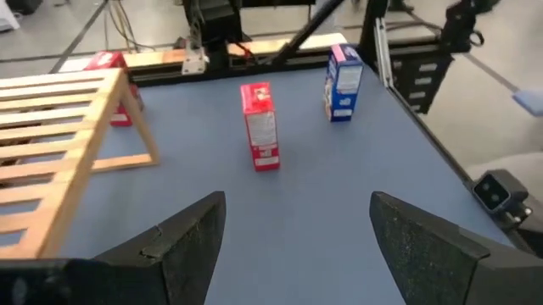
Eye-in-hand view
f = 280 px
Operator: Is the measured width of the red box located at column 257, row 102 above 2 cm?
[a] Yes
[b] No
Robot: a
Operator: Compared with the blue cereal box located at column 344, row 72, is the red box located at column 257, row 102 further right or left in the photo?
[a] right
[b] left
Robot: b
